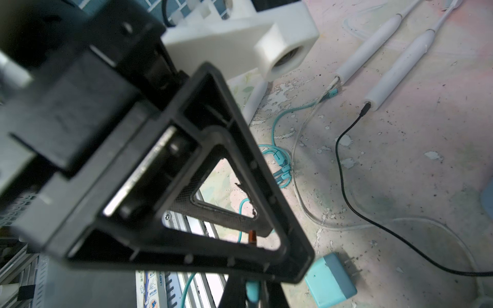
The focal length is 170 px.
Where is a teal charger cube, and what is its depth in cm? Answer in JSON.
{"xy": [327, 280], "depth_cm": 19.2}
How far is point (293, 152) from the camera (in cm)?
29.3
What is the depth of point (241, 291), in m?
0.068
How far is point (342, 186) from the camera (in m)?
0.243
